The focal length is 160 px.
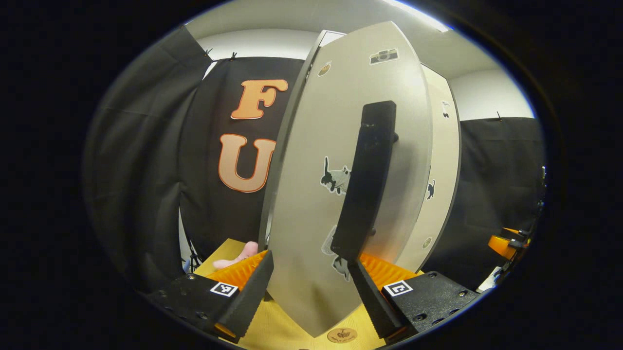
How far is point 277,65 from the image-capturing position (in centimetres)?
73.4

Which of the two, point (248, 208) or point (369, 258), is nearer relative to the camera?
point (369, 258)

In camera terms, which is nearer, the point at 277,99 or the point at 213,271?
the point at 213,271

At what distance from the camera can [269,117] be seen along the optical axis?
0.72 m

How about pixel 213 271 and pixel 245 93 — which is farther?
pixel 245 93

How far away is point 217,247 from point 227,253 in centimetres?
22.6

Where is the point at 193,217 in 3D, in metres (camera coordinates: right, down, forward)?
(-0.632, 0.248, 0.645)

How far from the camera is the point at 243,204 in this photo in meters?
0.73

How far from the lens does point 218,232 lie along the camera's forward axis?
72.3cm

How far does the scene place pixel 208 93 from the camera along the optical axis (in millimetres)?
642

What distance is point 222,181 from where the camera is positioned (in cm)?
69.9

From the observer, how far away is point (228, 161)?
69.2 centimetres

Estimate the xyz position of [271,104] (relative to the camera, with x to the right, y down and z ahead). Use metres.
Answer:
(-0.206, -0.433, 0.720)

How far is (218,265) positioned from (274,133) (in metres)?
0.68

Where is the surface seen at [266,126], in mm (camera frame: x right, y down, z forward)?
(-219, -286, 715)

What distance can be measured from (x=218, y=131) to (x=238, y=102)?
0.21 meters

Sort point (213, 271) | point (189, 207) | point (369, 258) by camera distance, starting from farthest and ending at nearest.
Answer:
point (189, 207) > point (213, 271) > point (369, 258)

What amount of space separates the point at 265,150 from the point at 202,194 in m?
0.43

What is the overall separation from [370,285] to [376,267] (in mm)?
27

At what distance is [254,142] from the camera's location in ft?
2.32

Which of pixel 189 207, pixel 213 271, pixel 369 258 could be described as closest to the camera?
pixel 369 258

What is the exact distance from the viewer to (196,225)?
2.156 ft

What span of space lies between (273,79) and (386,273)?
1.01m
